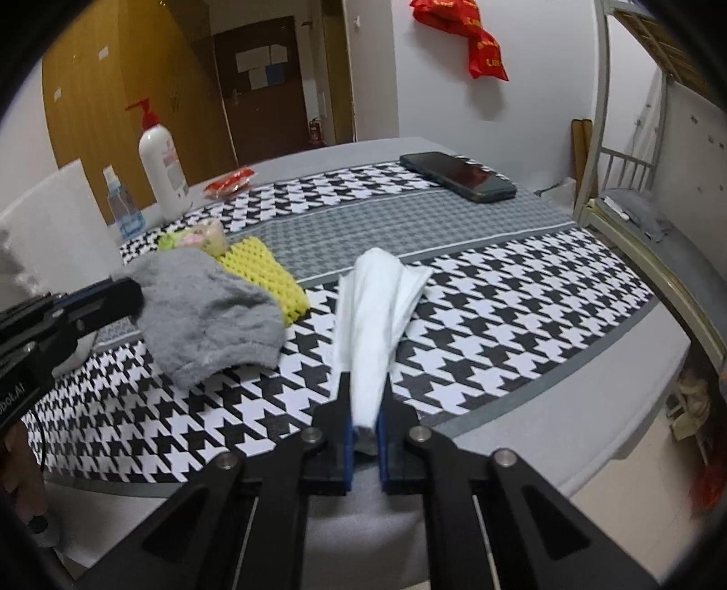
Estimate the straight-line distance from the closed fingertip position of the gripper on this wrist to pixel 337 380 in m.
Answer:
0.016

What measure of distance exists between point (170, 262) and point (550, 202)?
1.952m

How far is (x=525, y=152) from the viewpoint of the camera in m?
1.326

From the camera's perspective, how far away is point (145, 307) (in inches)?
4.44

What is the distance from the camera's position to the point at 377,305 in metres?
0.131

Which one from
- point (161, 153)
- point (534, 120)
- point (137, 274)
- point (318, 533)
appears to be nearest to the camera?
point (318, 533)

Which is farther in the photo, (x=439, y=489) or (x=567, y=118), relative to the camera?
(x=567, y=118)

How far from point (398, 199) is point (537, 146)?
1.764 m

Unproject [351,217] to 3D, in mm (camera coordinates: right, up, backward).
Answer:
(-12, 88, -258)

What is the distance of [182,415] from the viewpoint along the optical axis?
0.127 m

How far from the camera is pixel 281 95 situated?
267.2 centimetres

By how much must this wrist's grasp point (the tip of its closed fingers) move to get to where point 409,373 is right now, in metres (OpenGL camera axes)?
(0.022, 0.003, -0.010)

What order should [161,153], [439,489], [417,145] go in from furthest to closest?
[417,145]
[161,153]
[439,489]

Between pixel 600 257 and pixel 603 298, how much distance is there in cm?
7.1

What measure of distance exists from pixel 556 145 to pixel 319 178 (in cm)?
193.4

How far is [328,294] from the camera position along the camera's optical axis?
0.607 ft

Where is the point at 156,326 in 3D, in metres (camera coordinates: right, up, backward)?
(-0.108, -0.009, -0.115)

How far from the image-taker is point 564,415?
0.362 feet

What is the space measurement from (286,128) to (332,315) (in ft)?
12.692

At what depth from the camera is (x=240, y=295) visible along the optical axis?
5.68 inches

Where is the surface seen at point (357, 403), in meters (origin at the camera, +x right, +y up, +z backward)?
(-0.002, -0.034, -0.096)

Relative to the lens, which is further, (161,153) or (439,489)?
(161,153)

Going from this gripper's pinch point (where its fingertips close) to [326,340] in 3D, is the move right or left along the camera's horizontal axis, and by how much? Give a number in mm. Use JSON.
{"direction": "left", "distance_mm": 23}

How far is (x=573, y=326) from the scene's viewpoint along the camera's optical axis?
0.148 meters

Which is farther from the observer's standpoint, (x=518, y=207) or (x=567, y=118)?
(x=567, y=118)

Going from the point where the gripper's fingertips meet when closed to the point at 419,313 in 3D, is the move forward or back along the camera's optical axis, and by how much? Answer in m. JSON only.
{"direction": "forward", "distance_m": 0.038}

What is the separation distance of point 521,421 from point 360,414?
0.084 meters
